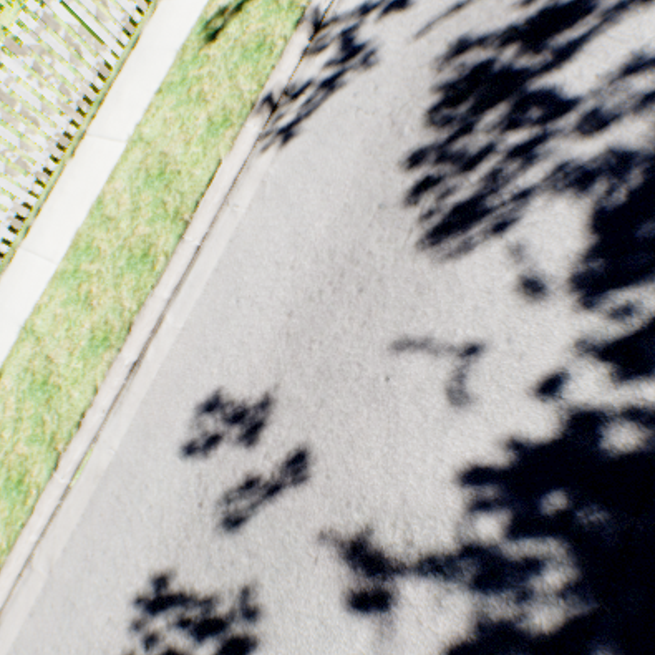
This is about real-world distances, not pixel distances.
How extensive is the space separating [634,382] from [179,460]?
3500 mm

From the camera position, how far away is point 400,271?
164 inches

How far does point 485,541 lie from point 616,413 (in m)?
1.06

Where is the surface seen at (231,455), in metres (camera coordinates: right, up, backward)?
(-0.79, -1.06, -4.29)

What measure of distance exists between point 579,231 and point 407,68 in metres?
2.40

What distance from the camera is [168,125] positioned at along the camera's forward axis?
21.2 feet

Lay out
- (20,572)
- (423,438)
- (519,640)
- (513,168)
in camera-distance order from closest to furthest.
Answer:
(519,640) → (423,438) → (513,168) → (20,572)

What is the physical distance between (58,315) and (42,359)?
1.73 feet

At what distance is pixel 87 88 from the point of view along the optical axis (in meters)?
7.67

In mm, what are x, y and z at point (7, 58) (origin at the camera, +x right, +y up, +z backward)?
(-4032, 3356, -6864)

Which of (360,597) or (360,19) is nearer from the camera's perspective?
(360,597)

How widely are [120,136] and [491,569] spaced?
6.59 m

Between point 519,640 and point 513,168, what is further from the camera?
point 513,168

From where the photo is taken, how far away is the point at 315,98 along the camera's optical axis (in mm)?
5468

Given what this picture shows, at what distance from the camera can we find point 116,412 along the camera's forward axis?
5195 mm

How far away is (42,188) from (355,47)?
4858 millimetres

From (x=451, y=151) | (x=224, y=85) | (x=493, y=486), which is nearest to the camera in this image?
(x=493, y=486)

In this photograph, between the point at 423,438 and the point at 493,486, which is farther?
the point at 423,438

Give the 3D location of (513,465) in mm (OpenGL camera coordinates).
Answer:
(1133, -848, -3202)

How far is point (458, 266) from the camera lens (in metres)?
3.92

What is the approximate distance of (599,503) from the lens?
2.91m

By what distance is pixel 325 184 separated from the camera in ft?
16.2

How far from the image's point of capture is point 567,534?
2918 mm
